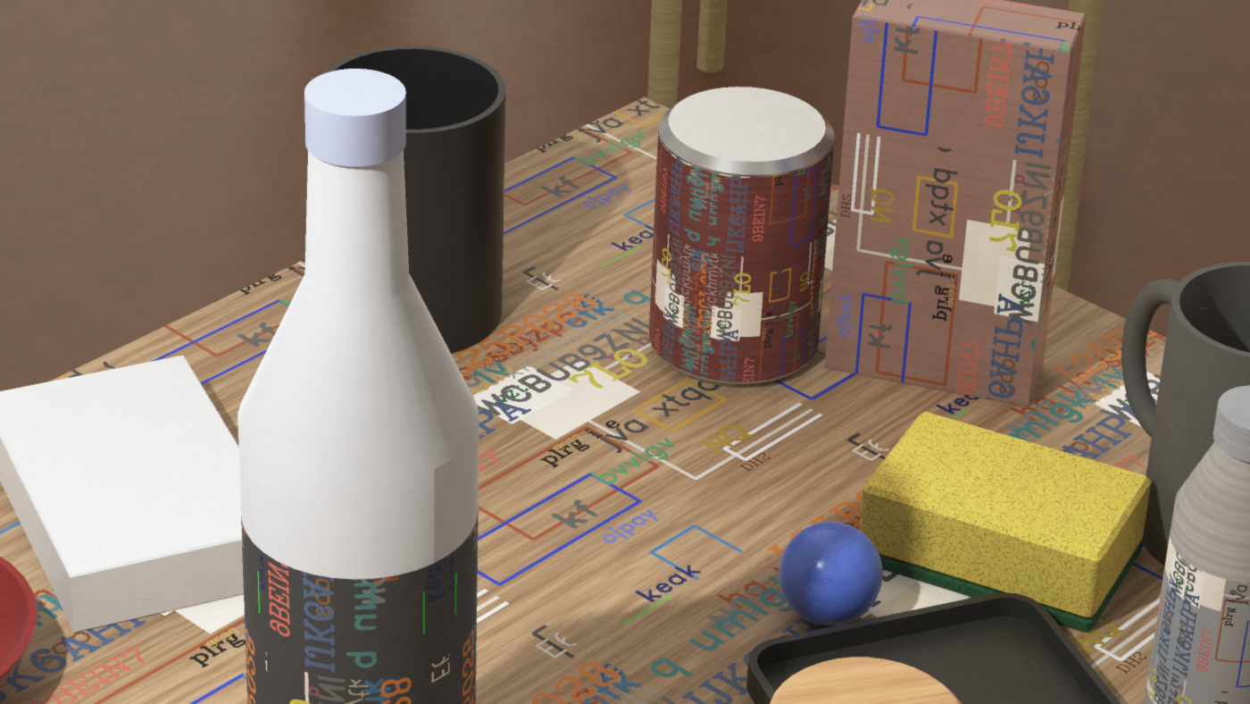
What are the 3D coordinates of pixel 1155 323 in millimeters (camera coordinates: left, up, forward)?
(-494, 26, 3018)

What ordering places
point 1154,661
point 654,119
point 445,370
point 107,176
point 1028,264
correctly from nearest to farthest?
point 445,370 → point 1154,661 → point 1028,264 → point 654,119 → point 107,176

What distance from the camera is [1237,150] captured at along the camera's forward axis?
10.863ft

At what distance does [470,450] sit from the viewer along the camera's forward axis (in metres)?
1.016

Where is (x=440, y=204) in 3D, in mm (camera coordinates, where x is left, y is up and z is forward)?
(77, 62, 1362)

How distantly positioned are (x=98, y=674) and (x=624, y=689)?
19.6 cm

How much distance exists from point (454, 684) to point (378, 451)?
0.103 meters

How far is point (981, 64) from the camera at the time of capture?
1.307 metres

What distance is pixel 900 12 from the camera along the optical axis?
1317 millimetres

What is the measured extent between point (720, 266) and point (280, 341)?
15.13 inches

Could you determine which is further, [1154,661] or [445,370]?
[1154,661]

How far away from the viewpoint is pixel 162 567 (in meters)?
1.229

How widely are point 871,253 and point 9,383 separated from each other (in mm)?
1633

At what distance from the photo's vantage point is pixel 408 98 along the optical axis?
4.652 feet

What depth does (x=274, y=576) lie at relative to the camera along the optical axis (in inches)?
40.24

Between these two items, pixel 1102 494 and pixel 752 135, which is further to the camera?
pixel 752 135

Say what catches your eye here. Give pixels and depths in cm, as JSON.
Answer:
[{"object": "ball", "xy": [830, 574], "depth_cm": 122.3}, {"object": "can", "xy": [739, 235], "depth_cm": 134.5}]

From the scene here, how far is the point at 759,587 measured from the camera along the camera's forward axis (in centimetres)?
126.8
